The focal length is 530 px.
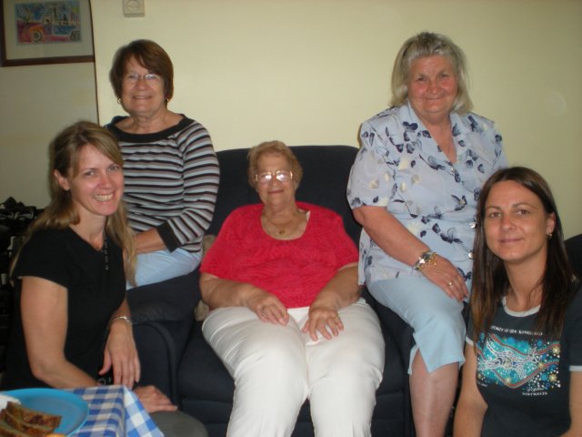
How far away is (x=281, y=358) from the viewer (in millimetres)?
1543

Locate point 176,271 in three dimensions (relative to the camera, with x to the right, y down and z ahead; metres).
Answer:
(-0.44, 0.20, 2.02)

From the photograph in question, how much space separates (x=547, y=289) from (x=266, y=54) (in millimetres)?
1731

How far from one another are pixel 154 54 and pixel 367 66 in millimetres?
1028

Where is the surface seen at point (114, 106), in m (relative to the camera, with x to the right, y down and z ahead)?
(-0.85, -0.54, 2.54)

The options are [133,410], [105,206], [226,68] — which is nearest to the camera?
[133,410]

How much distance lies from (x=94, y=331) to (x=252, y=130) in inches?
55.2

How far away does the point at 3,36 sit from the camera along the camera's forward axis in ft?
12.3

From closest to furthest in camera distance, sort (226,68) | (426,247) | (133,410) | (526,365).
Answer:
(133,410), (526,365), (426,247), (226,68)

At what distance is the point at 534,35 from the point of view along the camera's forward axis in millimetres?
2527

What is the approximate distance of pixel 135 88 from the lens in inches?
80.5

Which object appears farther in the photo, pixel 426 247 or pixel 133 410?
pixel 426 247

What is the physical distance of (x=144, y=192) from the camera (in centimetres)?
206

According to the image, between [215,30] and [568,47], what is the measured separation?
1.70 meters

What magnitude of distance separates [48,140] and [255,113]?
2.23m

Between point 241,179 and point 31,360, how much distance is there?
1.22 meters

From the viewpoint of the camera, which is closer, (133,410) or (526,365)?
(133,410)

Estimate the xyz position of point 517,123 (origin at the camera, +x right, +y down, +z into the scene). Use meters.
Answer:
(1.12, -0.47, 2.60)

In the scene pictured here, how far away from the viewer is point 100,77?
2.49m

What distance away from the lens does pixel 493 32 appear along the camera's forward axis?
2510 millimetres

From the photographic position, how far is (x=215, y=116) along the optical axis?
2566 mm

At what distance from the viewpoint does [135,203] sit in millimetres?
2078

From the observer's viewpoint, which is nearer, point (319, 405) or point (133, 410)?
point (133, 410)
